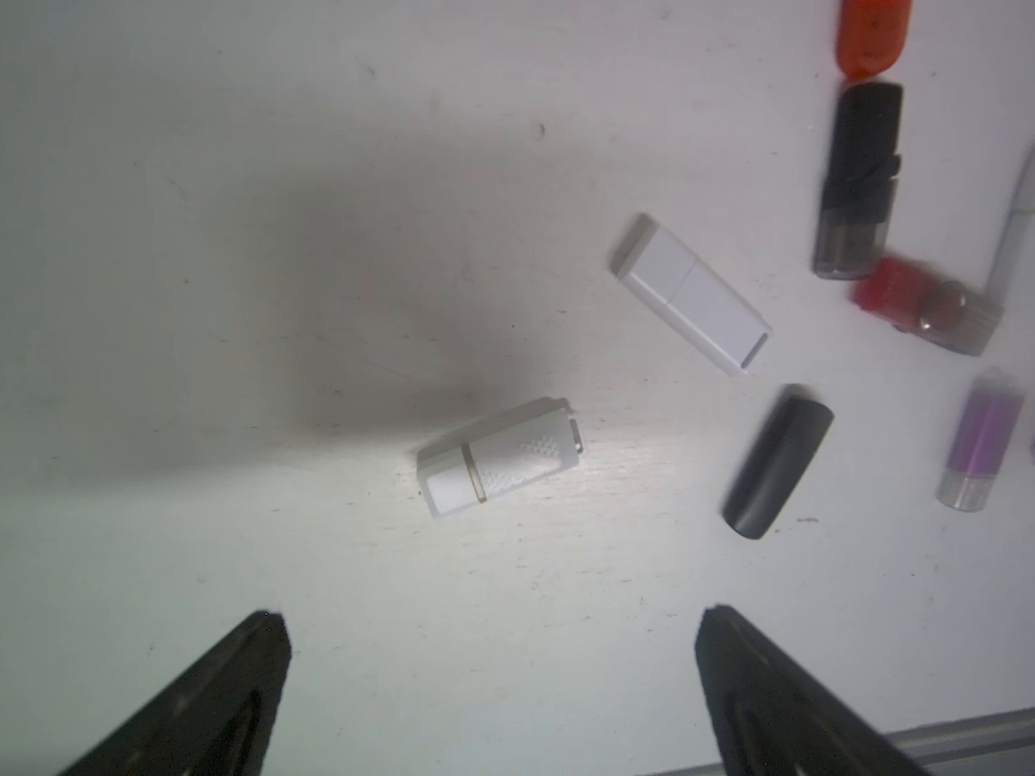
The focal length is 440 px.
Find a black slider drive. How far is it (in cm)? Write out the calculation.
Position in the image: (784, 448)
Endpoints: (736, 531), (813, 401)
Apparent size = √((813 − 736)² + (531 − 401)²) = 151 px
Physical size ≈ 5.1 cm
Depth = focal length × physical size ÷ apparent size = 440 × 5.1 ÷ 151 = 14.9 cm
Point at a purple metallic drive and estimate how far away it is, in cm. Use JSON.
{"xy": [991, 410], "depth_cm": 16.8}
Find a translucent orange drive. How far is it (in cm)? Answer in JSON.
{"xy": [858, 60], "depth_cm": 12.8}
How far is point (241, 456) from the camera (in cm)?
13.3
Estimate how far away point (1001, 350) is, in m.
0.169
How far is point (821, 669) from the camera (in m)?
0.197
